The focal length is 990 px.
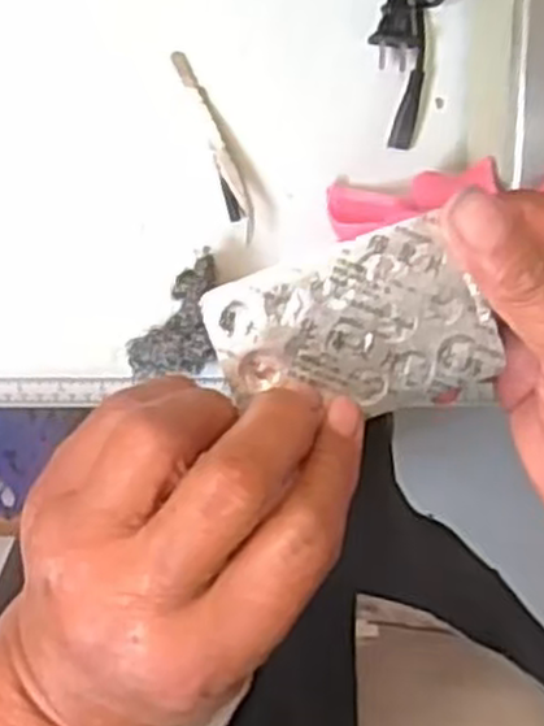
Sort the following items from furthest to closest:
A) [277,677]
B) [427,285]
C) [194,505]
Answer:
[277,677] → [427,285] → [194,505]

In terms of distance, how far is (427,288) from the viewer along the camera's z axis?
30.9cm

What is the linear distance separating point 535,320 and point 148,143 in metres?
0.338

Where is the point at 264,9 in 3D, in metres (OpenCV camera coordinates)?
(-0.004, -0.209, 0.566)

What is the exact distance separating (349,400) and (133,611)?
0.310 ft

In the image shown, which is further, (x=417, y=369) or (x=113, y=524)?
(x=417, y=369)

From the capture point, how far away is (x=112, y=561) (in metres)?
0.275

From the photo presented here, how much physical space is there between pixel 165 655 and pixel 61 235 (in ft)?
1.197

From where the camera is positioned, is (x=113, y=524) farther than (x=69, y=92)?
No

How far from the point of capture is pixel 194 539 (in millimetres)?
265

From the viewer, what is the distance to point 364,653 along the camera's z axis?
0.469 m

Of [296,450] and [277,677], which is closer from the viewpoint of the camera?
[296,450]

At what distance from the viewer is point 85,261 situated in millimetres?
593

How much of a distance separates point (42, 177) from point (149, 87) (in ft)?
0.280

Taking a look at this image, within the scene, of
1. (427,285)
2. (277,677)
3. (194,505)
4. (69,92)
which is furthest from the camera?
(69,92)

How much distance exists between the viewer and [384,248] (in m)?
0.305

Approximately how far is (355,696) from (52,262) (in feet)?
0.997

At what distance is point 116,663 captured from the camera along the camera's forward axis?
275 millimetres

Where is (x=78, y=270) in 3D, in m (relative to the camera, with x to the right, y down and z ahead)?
(-0.118, -0.056, 0.595)

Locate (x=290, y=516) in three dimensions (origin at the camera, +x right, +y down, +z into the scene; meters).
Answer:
(0.005, 0.041, 0.277)

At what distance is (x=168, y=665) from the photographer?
274 mm

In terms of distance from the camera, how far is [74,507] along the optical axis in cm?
28.2

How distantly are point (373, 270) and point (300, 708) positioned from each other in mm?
215
